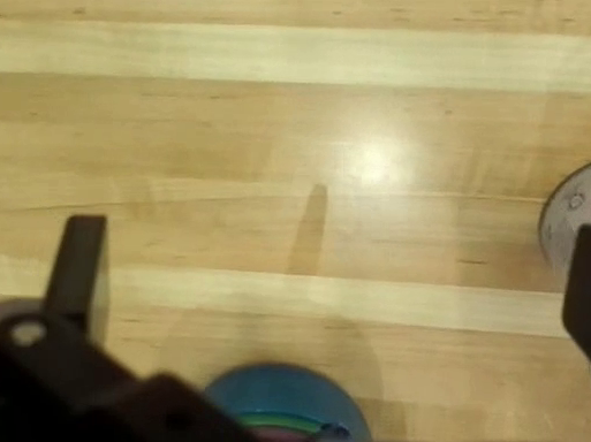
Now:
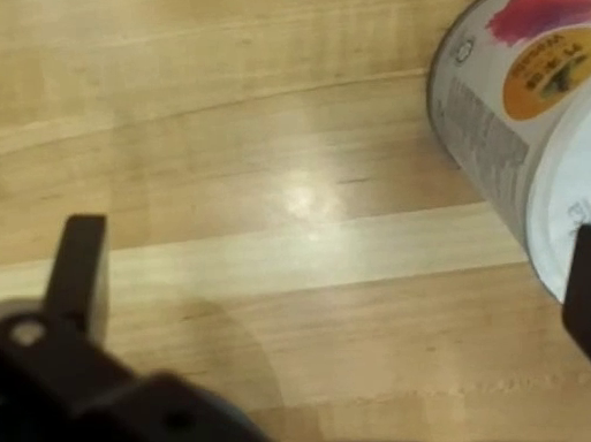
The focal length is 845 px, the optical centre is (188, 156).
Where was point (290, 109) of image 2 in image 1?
[439, 207]
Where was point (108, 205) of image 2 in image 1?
[292, 244]
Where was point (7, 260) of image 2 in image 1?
[212, 266]
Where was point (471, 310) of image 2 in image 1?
[537, 363]
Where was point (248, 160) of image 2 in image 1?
[400, 234]
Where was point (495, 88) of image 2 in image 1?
out of view
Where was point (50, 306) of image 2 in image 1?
on the gripper
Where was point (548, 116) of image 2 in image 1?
out of view
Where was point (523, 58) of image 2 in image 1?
out of view
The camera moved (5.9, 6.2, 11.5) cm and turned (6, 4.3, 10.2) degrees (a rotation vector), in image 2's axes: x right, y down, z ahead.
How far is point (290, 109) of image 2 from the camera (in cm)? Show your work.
Match in image 1: (439, 207)
Lens distortion: small
Without the rotation = (439, 207) rotated by (-6, -4.3, -10.2) degrees = (386, 255)
Disparity in y = 255 − 109 = 146 px
Pixels from centre = 255 − 156 = 99 px
Depth = (focal length × move down − pixels from centre × move ahead) / disparity = (845 × 6.2 − 99 × 11.5) / 146 = (5239 − 1138.5) / 146 = 4100.5 / 146 = 28.1 cm
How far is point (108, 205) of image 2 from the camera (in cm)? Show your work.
Match in image 1: (292, 244)
Lens distortion: small
Without the rotation = (292, 244) rotated by (-6, -4.3, -10.2) degrees = (251, 319)
Disparity in x = 251 − 108 = 143 px
Pixels from centre = 251 − 188 = 63 px
Depth = (focal length × move right − pixels from centre × move ahead) / disparity = (845 × 5.9 − 63 × 11.5) / 143 = (4985.5 − 724.5) / 143 = 4261 / 143 = 29.8 cm
